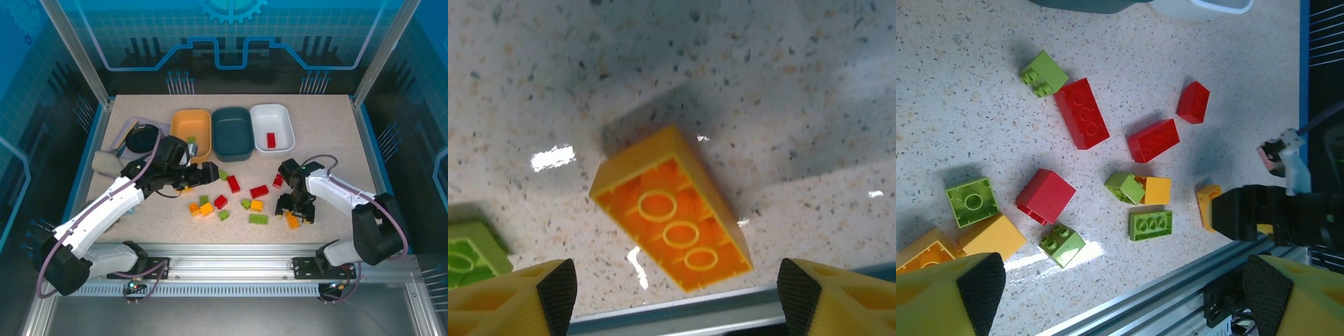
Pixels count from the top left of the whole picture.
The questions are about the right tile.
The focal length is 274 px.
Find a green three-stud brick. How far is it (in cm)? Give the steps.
Location: (1150, 225)
Endpoints: (1148, 212), (1152, 238)
Apparent span = √((1152 − 1148)² + (238 − 212)²) = 26 px
Real span ≈ 3.3 cm
Distance from the camera = focal length × real span / apparent span = 274 × 3.3 / 26 = 34.8 cm
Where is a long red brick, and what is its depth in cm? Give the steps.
Location: (1081, 112)
Endpoints: (1068, 84), (1093, 146)
Apparent span = √((1093 − 1068)² + (146 − 84)²) = 67 px
Real span ≈ 6.4 cm
Distance from the camera = focal length × real span / apparent span = 274 × 6.4 / 67 = 26.2 cm
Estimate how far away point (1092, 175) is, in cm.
30.1
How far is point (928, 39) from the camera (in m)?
0.209
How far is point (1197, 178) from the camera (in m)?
0.404
